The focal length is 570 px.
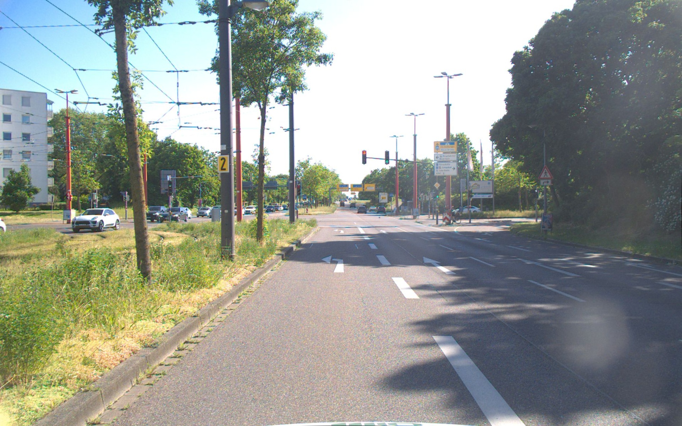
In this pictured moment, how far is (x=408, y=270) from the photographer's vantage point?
14.5 m

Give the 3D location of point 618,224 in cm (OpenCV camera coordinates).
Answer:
(1402, 72, 2951)

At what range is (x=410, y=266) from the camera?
15.5m

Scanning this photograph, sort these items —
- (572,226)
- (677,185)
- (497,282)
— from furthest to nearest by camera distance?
(572,226) → (677,185) → (497,282)

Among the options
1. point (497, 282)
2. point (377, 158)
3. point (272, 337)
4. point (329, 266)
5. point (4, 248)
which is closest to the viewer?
point (272, 337)

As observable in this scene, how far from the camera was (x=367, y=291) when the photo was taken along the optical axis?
10.6m

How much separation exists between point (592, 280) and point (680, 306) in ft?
10.8

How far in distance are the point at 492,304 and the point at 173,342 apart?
554 centimetres

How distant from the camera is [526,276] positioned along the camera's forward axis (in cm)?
1352

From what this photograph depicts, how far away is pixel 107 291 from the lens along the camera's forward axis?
7.32m

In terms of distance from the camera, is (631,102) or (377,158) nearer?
(631,102)

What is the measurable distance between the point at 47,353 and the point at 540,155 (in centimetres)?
3264

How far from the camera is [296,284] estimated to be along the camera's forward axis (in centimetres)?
1150

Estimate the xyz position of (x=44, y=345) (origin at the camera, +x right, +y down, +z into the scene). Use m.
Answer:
(-2.31, 0.99, 4.38)

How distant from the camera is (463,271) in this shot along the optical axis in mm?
14472

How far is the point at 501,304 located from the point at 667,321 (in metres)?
2.41

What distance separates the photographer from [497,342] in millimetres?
6736

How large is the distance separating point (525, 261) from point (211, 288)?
11372 millimetres

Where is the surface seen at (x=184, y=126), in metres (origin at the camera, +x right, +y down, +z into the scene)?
(-8.30, -4.05, 29.45)

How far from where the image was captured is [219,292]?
350 inches

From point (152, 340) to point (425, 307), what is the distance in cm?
462

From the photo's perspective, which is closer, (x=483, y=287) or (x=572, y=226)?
(x=483, y=287)

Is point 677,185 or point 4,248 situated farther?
point 677,185
